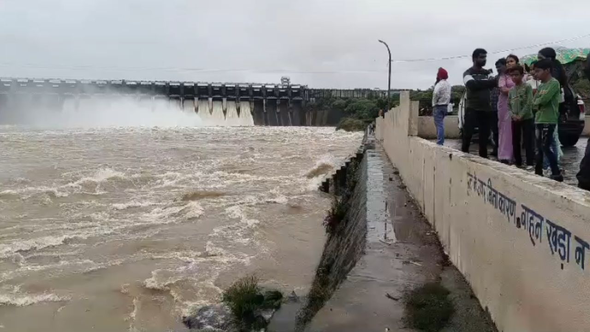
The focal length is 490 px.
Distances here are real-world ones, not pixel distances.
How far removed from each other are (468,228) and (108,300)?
515cm

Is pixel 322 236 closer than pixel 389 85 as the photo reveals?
Yes

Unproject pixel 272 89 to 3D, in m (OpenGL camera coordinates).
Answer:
(-2.99, 10.06, -63.75)

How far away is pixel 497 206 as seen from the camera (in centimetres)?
331

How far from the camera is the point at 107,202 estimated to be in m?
13.8

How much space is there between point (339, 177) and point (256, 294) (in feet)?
35.6

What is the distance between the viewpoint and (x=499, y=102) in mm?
6281

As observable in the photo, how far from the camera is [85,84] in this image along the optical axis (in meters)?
58.0

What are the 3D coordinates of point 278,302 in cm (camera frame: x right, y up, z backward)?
(-19, -153, -546)

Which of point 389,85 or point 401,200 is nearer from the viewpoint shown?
point 401,200

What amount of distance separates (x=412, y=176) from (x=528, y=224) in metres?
5.38

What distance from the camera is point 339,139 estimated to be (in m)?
41.0

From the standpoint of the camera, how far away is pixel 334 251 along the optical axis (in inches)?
306

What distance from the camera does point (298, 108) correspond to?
2564 inches

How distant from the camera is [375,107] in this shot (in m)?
60.2

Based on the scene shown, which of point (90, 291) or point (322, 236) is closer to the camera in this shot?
point (90, 291)

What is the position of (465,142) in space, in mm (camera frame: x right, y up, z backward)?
(2449, 341, -6992)

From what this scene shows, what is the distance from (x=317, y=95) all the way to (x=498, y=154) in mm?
64730

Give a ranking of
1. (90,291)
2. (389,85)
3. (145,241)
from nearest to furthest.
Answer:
(90,291) < (145,241) < (389,85)

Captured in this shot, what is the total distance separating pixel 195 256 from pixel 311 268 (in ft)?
7.11

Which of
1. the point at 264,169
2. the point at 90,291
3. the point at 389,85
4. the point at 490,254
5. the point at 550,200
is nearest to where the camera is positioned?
the point at 550,200

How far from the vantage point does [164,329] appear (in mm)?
5836

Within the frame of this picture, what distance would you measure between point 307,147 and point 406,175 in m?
22.9
